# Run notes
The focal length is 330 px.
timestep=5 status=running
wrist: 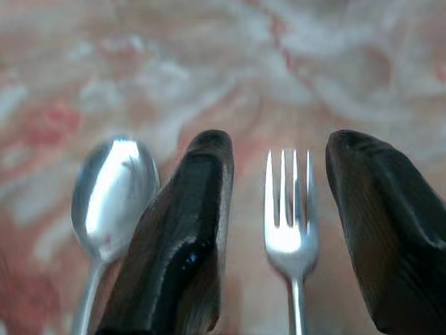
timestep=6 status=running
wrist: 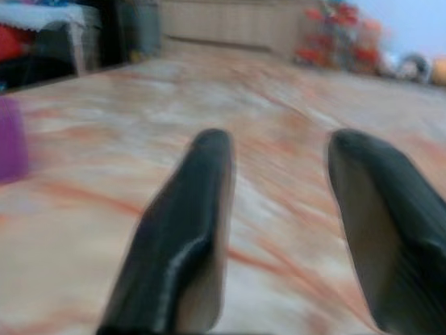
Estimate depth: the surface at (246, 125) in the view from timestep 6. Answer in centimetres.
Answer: 54.6 cm
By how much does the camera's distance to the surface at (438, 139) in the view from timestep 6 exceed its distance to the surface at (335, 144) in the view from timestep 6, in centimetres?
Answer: 39.2 cm
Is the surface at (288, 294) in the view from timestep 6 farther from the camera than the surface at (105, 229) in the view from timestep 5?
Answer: yes
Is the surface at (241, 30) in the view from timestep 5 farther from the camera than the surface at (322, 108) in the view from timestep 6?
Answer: no
